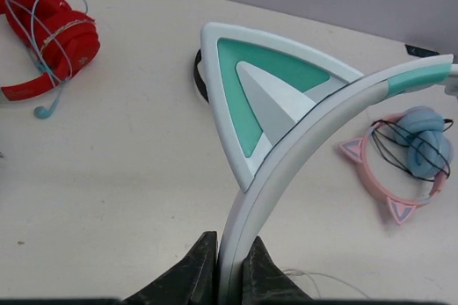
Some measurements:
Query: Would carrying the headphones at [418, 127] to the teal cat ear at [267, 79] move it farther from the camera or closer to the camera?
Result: closer
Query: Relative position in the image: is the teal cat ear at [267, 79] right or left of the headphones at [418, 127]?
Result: left
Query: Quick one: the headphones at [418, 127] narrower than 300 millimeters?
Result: yes
